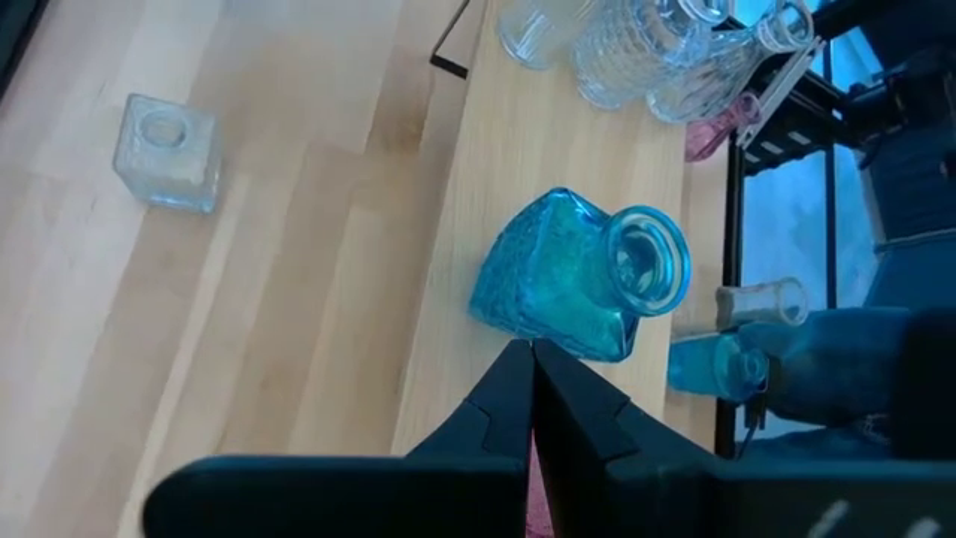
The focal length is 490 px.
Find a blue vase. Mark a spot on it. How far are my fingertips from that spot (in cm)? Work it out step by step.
Where the fingertips would meet: at (527, 358), depth ≈ 11.0 cm
Blue vase: at (586, 269), depth ≈ 20.3 cm
Ahead = object depth - fingertip depth = 20.3 - 11.0 = 9.3 cm
Right of the fingertips ≈ 3.4 cm
Down from the fingertips ≈ -2.1 cm
Straight-line distance = √(ahead² + right² + down²) = √(9.3² + 3.4² + (-2.1)²) = 10.1 cm
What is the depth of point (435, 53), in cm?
47.6
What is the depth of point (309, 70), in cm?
42.6
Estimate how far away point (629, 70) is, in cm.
33.3
